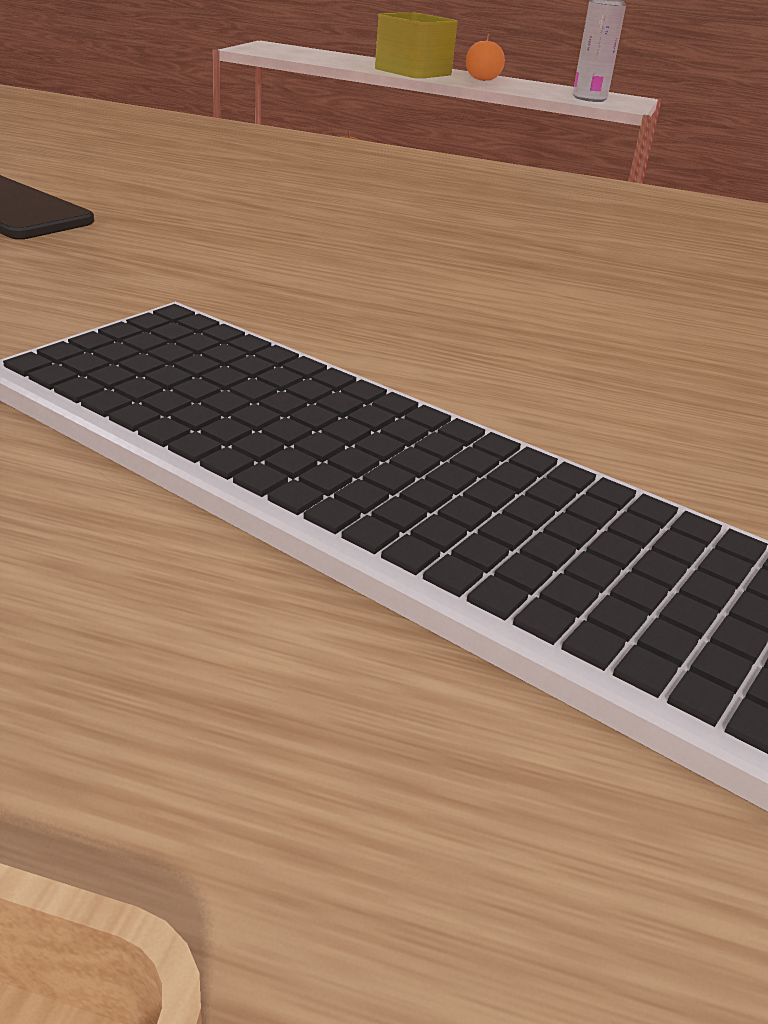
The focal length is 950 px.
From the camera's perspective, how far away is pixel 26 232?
650mm

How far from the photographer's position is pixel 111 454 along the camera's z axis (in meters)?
0.419

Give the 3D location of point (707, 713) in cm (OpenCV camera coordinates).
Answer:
(10.1, 6.3, 29.7)

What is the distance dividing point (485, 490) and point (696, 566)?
0.089 metres

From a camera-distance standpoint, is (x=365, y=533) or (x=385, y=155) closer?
(x=365, y=533)

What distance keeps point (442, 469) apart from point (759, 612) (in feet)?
0.457

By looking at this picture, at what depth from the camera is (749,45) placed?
271.2cm

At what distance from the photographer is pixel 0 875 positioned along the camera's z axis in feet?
0.679

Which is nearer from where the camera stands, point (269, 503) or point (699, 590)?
point (699, 590)

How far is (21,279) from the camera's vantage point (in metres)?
0.592

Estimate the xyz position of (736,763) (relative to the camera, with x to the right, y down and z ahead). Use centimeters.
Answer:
(10.6, 7.6, 28.7)

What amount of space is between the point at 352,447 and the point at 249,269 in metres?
0.272

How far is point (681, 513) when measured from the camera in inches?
15.78

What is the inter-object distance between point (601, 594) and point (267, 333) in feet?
0.941

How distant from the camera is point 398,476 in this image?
1.314ft

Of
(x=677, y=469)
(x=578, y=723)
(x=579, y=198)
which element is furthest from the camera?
(x=579, y=198)

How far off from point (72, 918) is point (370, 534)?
0.624 feet

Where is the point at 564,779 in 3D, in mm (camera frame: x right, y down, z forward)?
(55, 82, 292)

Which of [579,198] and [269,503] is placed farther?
[579,198]

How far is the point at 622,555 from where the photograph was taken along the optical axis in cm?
36.6

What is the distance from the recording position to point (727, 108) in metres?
2.809

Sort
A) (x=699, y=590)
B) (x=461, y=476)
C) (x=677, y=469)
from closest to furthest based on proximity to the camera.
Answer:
(x=699, y=590), (x=461, y=476), (x=677, y=469)

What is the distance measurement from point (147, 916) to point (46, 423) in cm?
29.0
